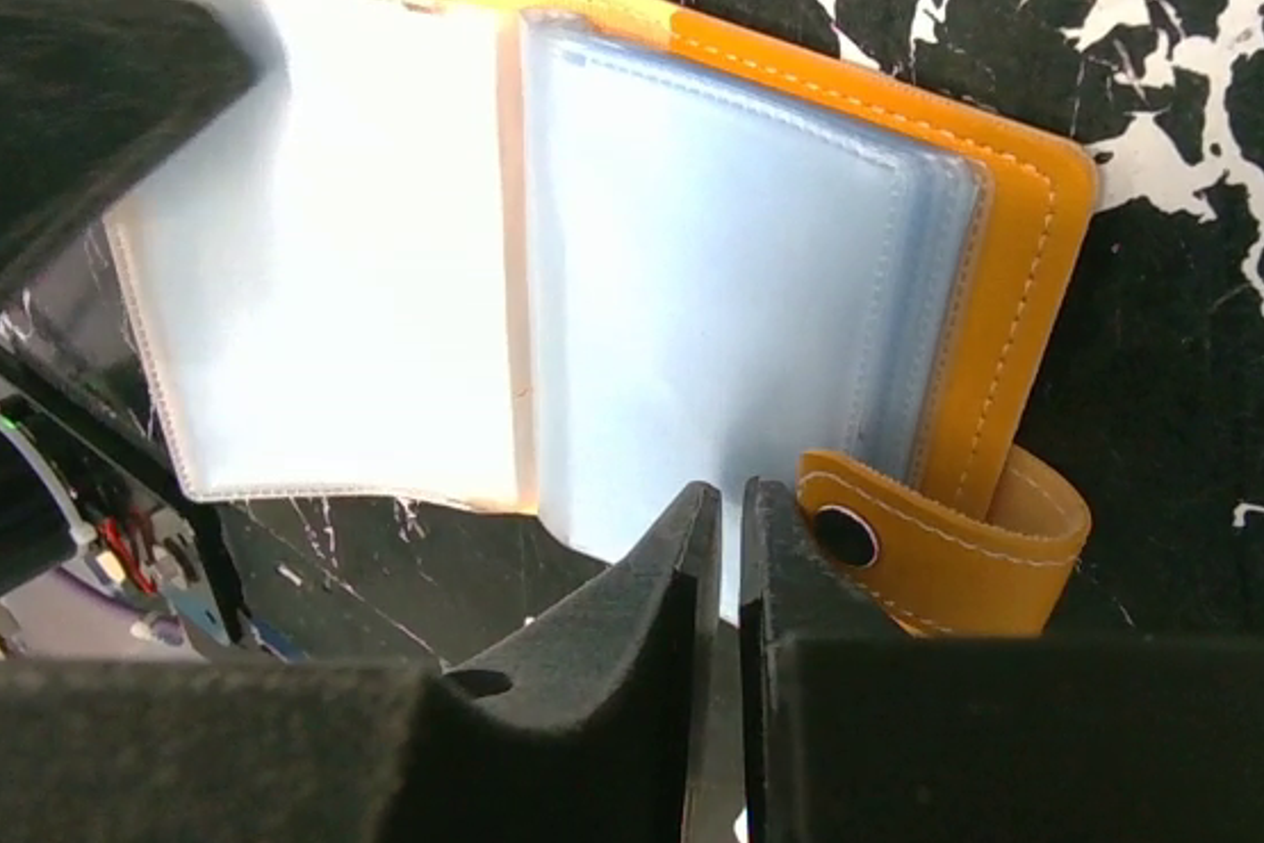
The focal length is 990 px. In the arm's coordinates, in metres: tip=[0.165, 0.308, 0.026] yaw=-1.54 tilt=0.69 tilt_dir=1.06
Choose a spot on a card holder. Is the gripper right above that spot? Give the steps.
Card holder: pixel (980, 520)
Where the gripper would land: (777, 463)
Error right in the image ≈ 0.038 m
Error up in the image ≈ 0.011 m (measured parallel to the ground, though from here the point appears below the landing spot)
Image right, in the arm's axes = (cos(yaw), sin(yaw)) = (cos(-1.54), sin(-1.54)) = (0.031, -1.000)
Image up, in the arm's axes = (-sin(yaw), cos(yaw)) = (1.000, 0.031)
Move = error right · image right + error up · image up = 0.038 · (0.031, -1.000) + 0.011 · (1.000, 0.031) = (0.012, -0.038) m
Goal = tip + move = (0.165, 0.308) + (0.012, -0.038) = (0.177, 0.270) m
Length of the move = √(0.012² + (-0.038)²) = 0.040 m
Lined up (within 0.02 m)? 0.040 ≥ 0.02, so no
